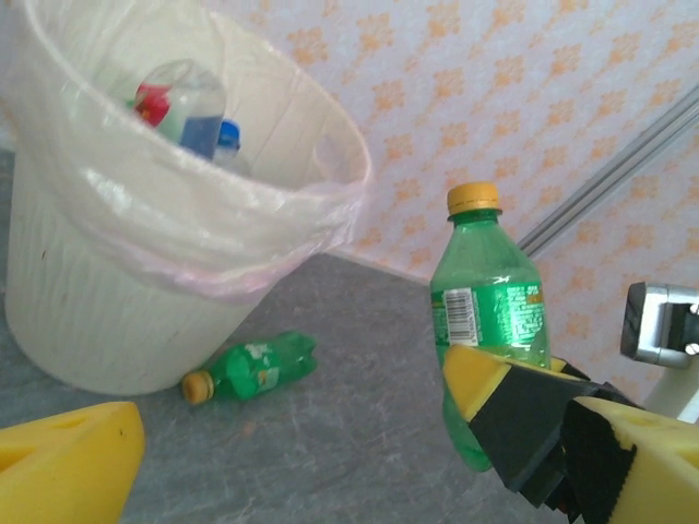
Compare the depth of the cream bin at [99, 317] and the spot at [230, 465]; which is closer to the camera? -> The cream bin at [99, 317].
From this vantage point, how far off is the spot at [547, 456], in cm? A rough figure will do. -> Approx. 19 centimetres.
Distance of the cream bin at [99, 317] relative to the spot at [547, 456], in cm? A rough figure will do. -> Approx. 31 centimetres.
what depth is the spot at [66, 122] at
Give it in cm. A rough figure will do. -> Approx. 22 centimetres.
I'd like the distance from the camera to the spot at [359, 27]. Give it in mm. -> Approx. 564 millimetres.
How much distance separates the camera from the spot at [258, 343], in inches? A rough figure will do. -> Approx. 19 inches.
